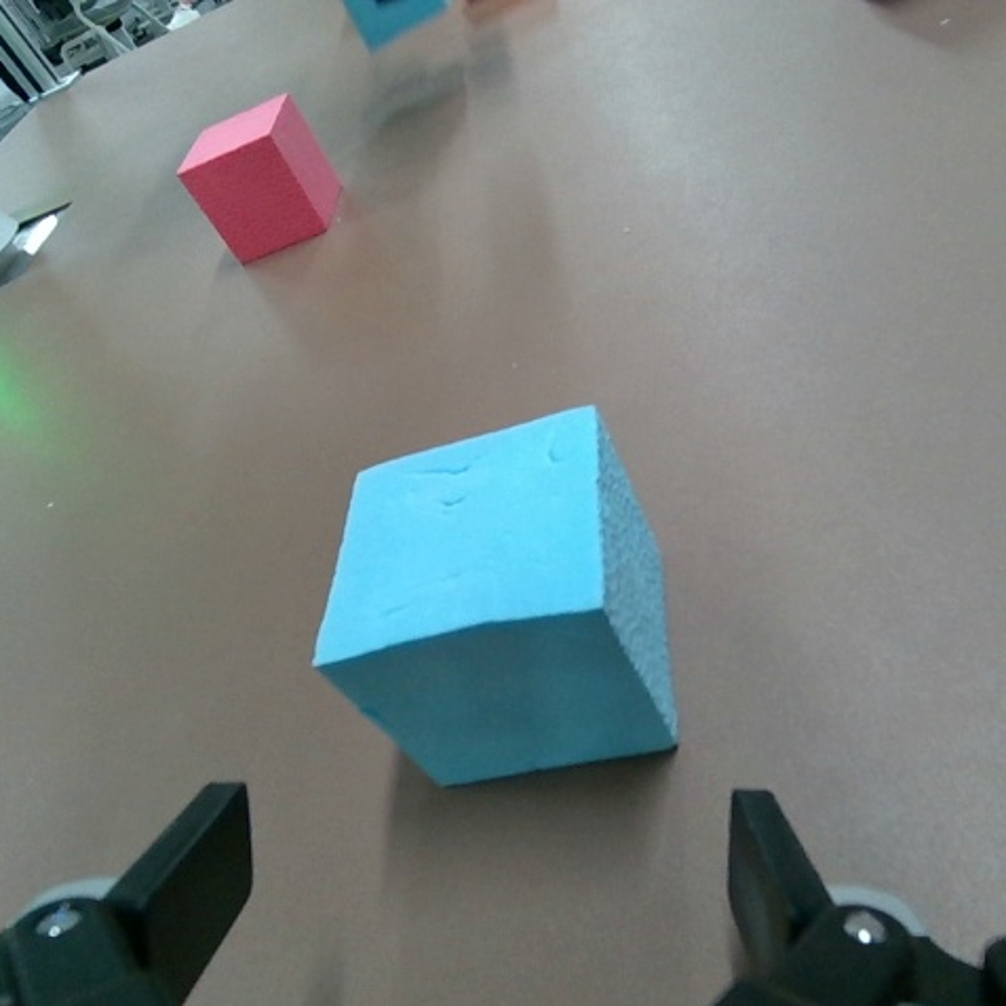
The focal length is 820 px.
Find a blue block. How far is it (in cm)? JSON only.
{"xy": [505, 625], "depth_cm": 15.8}
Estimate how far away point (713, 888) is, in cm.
16.8
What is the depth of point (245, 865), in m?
0.15
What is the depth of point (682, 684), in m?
0.20
